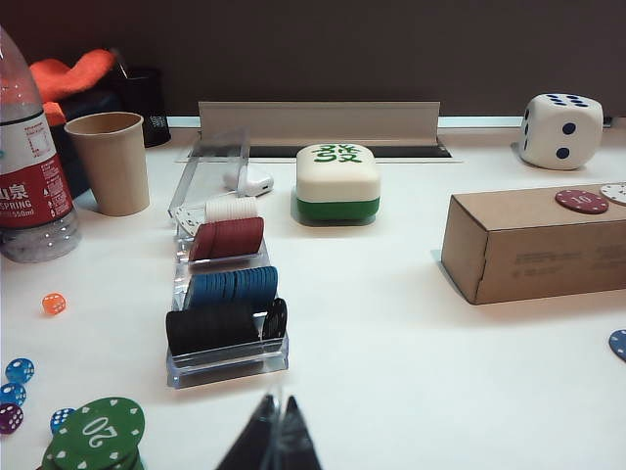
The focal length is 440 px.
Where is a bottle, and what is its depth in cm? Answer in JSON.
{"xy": [30, 175], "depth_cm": 36.6}
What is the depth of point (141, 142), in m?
0.467
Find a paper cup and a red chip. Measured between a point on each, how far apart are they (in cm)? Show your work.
Paper cup: pixel (111, 163), depth ≈ 44.4 cm
Red chip: pixel (582, 202), depth ≈ 35.2 cm
Gap in the image plane ≈ 41.8 cm
Depth gap = 44.4 − 35.2 = 9.2 cm
Straight-line distance = √(gap in the image plane² + depth gap²) = √(41.8² + 9.2²) = 42.8 cm
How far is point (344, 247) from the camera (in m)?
0.426
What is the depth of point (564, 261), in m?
0.346
